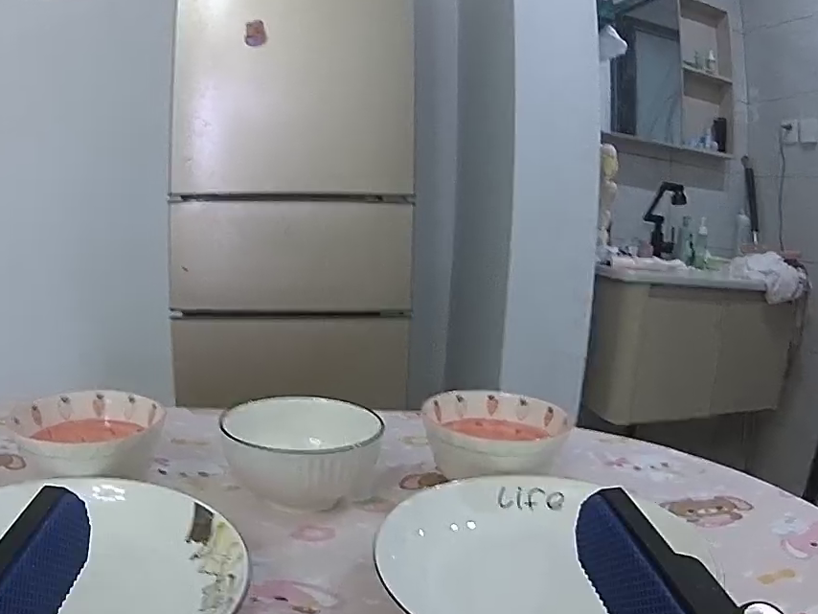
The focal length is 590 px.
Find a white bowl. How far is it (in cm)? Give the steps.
Position in the image: (305, 454)
Edge pixels: (226, 454), (378, 454)
Size in pixels = 378 - 226 = 152 px
True size ≈ 9.9 cm
Distance = focal length * true size / size in pixels = 590 * 9.9 / 152 = 38.4 cm
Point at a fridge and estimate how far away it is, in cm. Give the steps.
Position in the image: (294, 22)
Edge pixels: (171, 132), (413, 135)
Size in pixels = sqrt((413 - 171)^2 + (135 - 132)^2) = 242 px
True size ≈ 50.0 cm
Distance = focal length * true size / size in pixels = 590 * 50.0 / 242 = 121.9 cm
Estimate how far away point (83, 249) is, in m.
1.65
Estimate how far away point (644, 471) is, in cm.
45.7
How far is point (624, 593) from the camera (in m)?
0.08
